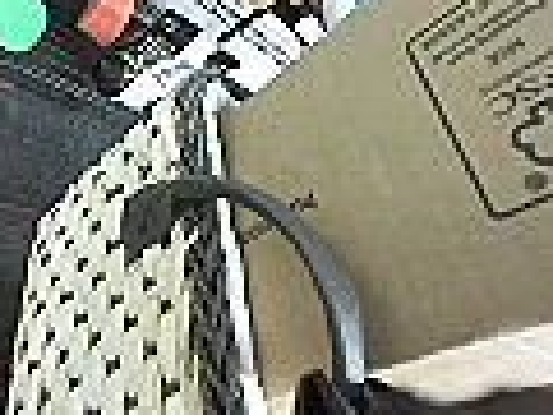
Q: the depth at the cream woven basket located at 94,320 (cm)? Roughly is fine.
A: 20
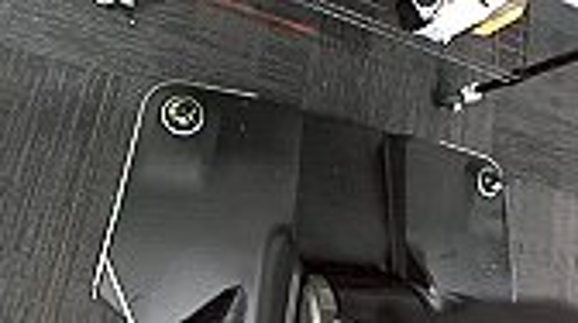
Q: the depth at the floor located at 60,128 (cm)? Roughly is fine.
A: 60
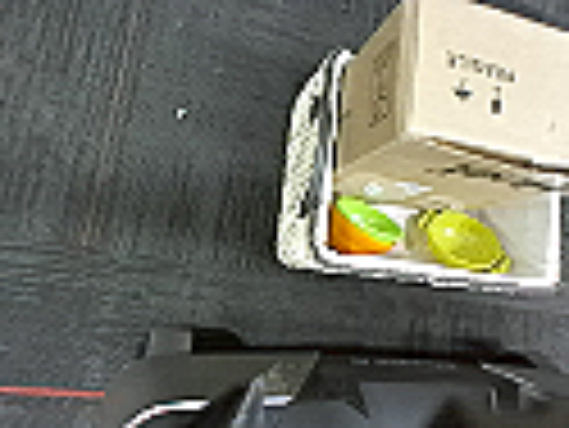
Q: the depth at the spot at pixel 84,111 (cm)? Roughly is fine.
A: 61
